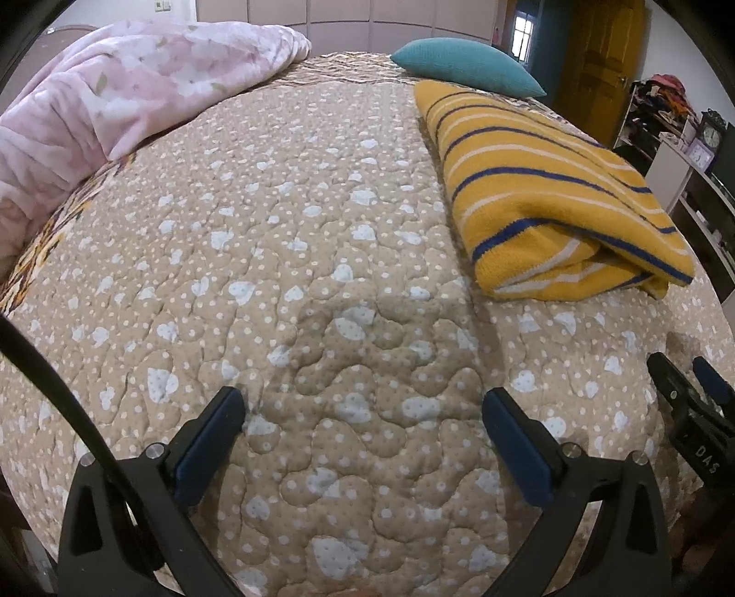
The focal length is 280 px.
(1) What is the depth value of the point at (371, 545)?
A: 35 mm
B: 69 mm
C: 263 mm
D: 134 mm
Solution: B
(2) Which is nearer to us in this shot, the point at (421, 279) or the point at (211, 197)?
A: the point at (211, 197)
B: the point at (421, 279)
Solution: B
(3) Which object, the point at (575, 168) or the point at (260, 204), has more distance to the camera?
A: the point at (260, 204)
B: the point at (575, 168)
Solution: A
